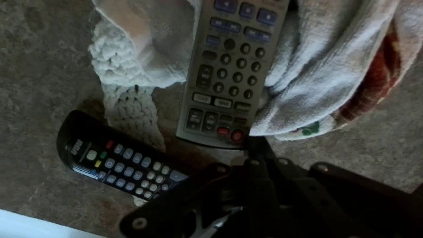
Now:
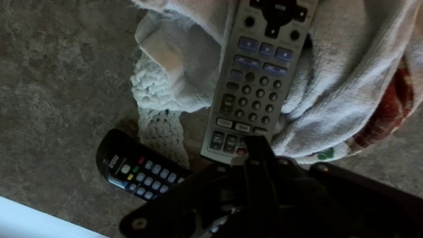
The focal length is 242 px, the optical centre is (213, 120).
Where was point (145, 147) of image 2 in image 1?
[114, 130]
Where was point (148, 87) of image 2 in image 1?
[110, 58]
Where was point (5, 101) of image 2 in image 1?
out of view
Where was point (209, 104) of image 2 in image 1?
[184, 78]
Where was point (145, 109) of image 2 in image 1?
[110, 86]
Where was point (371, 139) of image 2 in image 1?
[358, 111]
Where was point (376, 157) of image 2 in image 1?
[358, 130]
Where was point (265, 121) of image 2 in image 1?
[247, 95]
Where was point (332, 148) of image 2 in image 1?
[318, 123]
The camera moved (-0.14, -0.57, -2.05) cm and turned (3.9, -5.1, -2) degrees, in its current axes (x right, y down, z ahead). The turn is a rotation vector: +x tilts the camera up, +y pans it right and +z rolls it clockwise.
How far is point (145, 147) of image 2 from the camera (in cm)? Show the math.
In image 1: (114, 130)
Lens distortion: small
With the camera's turn undone = (114, 130) rotated by (-3.9, 5.1, 2) degrees = (137, 143)
Shift in x = 137 − 145 = -8 px, too small to triangulate
Depth ≈ 22.8 cm
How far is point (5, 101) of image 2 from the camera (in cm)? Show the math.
In image 1: out of view, so can't triangulate
Depth ≈ 23.2 cm
